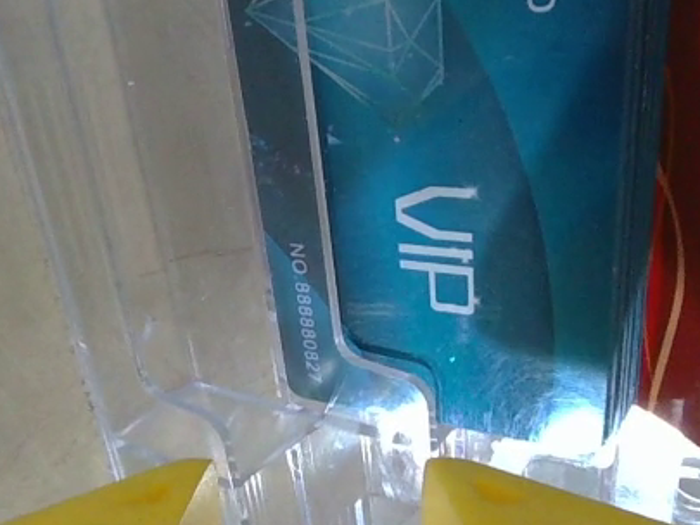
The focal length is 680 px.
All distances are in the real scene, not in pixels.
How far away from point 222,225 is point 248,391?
4.0 cm

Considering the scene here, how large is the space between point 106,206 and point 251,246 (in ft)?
0.12

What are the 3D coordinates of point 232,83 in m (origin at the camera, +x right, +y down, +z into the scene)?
(-0.023, -0.034, 0.128)

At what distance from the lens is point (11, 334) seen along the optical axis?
107 mm

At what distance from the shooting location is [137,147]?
118 millimetres

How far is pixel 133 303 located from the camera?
12.4 cm

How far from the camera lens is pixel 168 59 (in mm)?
119

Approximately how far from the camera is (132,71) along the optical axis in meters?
0.11

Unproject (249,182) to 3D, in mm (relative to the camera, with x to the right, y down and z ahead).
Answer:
(-21, -17, 141)

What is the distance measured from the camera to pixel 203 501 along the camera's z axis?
0.08m

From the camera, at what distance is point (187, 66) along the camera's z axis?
123mm

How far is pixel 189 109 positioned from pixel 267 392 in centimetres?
6.9

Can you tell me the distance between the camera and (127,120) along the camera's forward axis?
115 mm

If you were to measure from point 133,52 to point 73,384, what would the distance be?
0.06 m

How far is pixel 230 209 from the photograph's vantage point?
139 millimetres

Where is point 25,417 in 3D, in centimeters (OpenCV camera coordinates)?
(-5.5, 2.6, 11.2)
